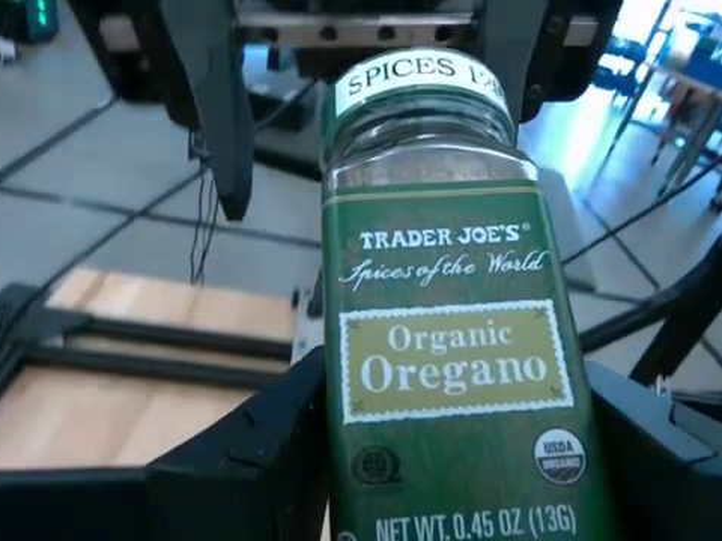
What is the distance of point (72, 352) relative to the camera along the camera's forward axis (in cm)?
53.0

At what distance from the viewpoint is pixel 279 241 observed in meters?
2.348

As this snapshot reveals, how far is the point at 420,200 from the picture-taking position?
0.090 m

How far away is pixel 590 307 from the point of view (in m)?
2.482

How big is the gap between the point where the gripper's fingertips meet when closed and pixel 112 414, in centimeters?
48.4

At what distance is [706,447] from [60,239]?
2307 millimetres

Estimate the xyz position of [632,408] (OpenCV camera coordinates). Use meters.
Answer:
(0.041, 0.021, 0.070)

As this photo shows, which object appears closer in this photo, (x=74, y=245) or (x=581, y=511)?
(x=581, y=511)

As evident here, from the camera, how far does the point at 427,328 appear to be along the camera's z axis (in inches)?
3.16

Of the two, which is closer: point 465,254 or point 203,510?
point 203,510

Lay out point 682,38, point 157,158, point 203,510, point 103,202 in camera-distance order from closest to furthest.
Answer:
point 203,510 < point 103,202 < point 157,158 < point 682,38

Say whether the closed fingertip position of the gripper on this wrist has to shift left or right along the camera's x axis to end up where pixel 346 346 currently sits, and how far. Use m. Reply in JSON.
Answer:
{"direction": "left", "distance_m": 0.019}

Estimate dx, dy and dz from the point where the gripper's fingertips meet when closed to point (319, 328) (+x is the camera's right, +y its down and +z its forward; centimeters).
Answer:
(-6.8, 5.3, 51.4)

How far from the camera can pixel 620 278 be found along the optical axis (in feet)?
9.184

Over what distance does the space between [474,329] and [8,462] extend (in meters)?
0.507

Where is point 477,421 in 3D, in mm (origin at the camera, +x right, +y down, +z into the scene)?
(18, 23, 74)

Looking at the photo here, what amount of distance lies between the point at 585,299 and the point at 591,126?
278.9 centimetres

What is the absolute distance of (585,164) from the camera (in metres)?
4.134

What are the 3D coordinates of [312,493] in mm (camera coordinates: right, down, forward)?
(-8, 36, 77)

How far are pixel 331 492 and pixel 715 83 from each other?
4.542 meters

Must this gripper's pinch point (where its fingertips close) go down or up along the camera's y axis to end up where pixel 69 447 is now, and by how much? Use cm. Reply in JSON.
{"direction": "down", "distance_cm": 14.2}

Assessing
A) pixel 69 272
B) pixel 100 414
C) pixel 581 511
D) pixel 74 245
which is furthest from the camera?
pixel 74 245

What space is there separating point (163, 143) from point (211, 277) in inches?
50.00

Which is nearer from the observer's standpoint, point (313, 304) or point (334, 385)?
point (334, 385)

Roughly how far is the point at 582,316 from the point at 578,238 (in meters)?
0.884

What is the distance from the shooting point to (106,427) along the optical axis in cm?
48.2

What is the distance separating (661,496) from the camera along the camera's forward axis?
6.0cm
